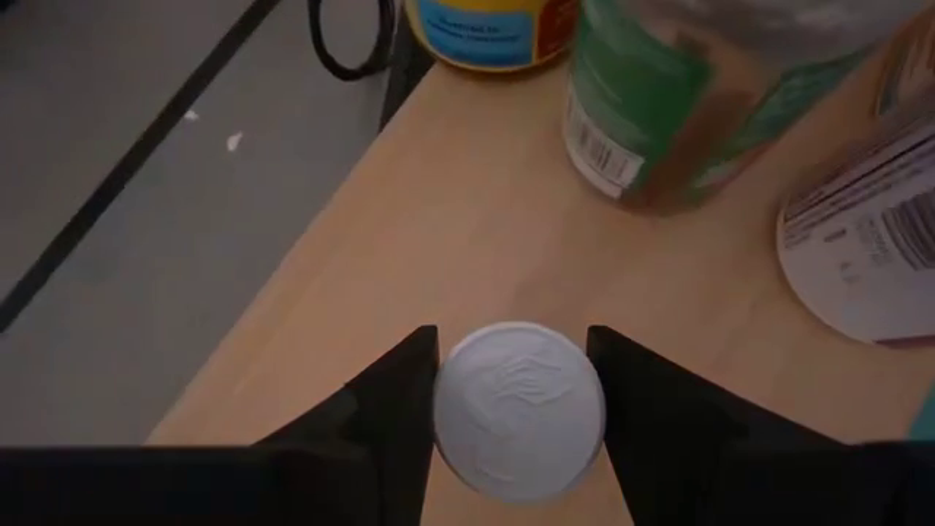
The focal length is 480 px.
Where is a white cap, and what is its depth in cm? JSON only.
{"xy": [517, 386], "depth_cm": 8.5}
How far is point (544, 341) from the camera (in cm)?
8.6
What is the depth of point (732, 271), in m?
0.145
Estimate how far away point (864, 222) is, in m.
0.114
